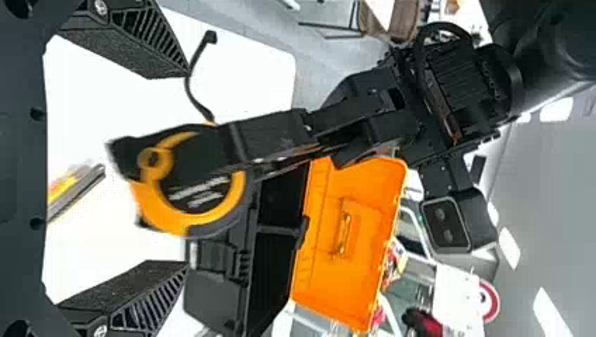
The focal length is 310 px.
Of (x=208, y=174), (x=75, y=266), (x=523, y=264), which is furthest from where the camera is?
(x=523, y=264)

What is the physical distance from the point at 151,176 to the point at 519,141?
224.67 inches

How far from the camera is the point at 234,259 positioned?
0.479 metres

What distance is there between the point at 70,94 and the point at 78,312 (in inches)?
11.56

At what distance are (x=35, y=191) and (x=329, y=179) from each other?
0.555 meters

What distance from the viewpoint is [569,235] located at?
324.8cm

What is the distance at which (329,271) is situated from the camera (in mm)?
673

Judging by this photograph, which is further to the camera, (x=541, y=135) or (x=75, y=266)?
(x=541, y=135)

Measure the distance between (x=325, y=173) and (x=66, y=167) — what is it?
1.396ft

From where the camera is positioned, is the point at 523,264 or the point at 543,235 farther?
the point at 523,264

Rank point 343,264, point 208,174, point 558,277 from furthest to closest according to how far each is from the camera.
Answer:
point 558,277 → point 343,264 → point 208,174

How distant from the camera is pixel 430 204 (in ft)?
0.837

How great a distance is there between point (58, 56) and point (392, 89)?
12.71 inches

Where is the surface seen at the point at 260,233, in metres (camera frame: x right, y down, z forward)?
(-0.091, 0.145, 0.664)

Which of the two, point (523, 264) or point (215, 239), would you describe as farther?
point (523, 264)

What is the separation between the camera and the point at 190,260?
1.767ft

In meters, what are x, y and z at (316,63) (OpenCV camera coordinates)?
(0.114, -0.830, 2.444)

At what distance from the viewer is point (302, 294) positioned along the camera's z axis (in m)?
0.685

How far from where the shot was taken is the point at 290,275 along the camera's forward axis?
65.4 centimetres

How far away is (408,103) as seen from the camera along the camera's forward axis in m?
0.224

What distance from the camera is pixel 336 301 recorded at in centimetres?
66.3

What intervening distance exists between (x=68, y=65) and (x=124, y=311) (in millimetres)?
300

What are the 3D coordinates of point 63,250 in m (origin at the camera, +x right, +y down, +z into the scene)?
(-0.276, 0.097, 0.349)
